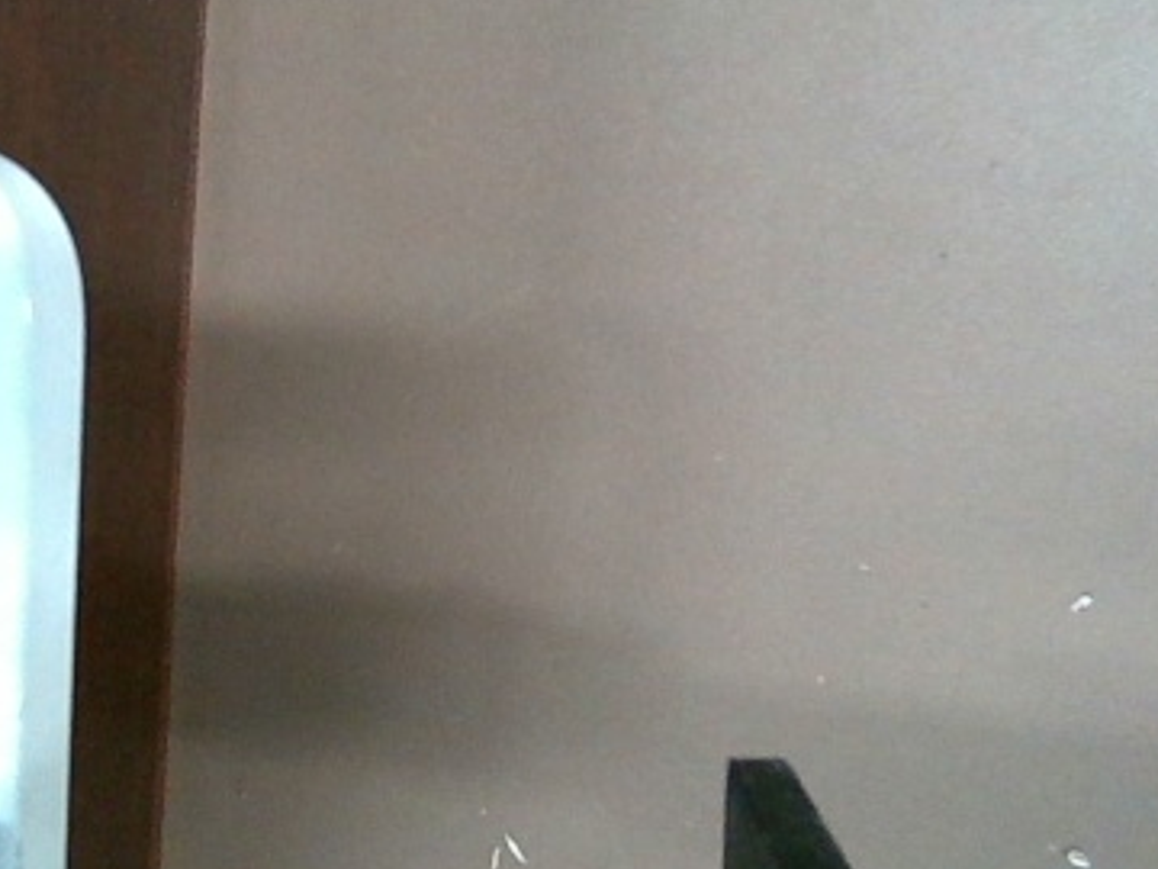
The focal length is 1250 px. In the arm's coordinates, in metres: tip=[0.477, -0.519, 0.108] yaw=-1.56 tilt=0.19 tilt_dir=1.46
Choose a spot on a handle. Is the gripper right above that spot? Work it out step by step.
Handle: at (1, 223)
Spot straight below the gripper: (491, 596)
Gap right in the picture ≈ -0.028 m
Gap up in the picture ≈ 0.078 m
Picture right, in the arm's axes = (cos(yaw), sin(yaw)) = (cos(-1.56), sin(-1.56)) = (0.011, -1.000)
Picture up, in the arm's axes = (-sin(yaw), cos(yaw)) = (1.000, 0.011)
Move = gap right · picture right + gap up · picture up = -0.028 · (0.011, -1.000) + 0.078 · (1.000, 0.011) = (0.078, 0.029) m
Goal = tip + move = (0.477, -0.519) + (0.078, 0.029) = (0.555, -0.490) m
Length of the move = √(0.078² + 0.029²) = 0.083 m
Lined up (within 0.02 m)? 0.083 ≥ 0.02, so no
